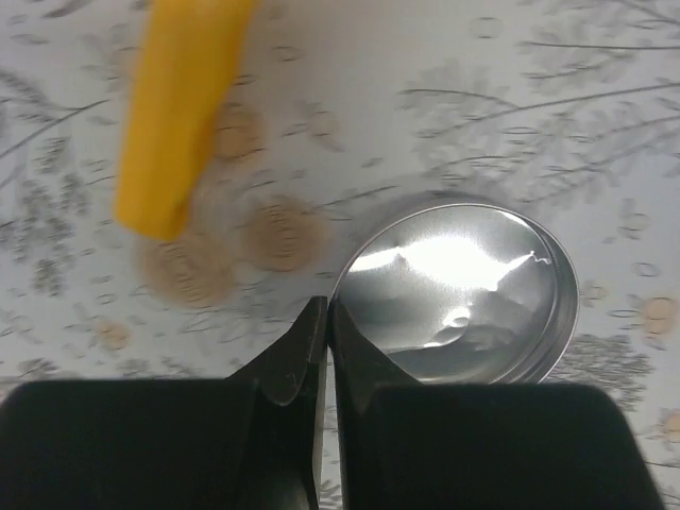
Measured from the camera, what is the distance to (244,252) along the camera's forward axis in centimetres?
15.7

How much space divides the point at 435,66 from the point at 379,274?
71 mm

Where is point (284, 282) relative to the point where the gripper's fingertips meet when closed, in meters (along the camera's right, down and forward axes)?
(-0.017, -0.009, 0.012)

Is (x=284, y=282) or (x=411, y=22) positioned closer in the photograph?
(x=411, y=22)

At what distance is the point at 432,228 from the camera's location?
145 mm

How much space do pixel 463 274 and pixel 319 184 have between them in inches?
2.40

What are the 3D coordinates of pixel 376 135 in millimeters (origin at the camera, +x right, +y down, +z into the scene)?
(15, -40, 135)

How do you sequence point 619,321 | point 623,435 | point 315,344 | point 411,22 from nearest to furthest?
point 623,435 → point 315,344 → point 411,22 → point 619,321

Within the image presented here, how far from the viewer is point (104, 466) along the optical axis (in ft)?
0.10

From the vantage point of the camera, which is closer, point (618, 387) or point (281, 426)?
point (281, 426)

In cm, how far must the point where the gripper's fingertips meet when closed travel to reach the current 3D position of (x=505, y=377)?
7.9

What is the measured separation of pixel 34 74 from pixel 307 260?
11.1 cm

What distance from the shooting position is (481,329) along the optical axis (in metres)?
0.16

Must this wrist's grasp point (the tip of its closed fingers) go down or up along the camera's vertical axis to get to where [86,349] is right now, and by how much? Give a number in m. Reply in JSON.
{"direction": "down", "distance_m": 0.022}

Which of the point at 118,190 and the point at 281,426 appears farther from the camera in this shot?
the point at 118,190

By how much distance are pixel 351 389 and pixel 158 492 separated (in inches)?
1.88

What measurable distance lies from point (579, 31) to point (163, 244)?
0.504 feet

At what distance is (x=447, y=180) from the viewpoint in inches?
5.48

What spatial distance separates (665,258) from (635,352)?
0.04 m

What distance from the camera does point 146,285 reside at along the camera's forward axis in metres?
0.17

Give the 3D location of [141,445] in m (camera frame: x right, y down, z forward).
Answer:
(-0.014, 0.014, 0.031)

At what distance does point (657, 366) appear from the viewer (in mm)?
162

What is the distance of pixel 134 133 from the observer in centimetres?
11.5

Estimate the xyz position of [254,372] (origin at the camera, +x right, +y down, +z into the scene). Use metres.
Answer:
(-0.015, 0.023, 0.083)

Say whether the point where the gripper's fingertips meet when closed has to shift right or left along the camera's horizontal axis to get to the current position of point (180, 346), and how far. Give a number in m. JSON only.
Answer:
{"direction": "left", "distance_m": 0.064}

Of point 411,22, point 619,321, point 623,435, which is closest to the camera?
point 623,435

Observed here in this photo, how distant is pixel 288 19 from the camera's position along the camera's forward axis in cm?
12.3
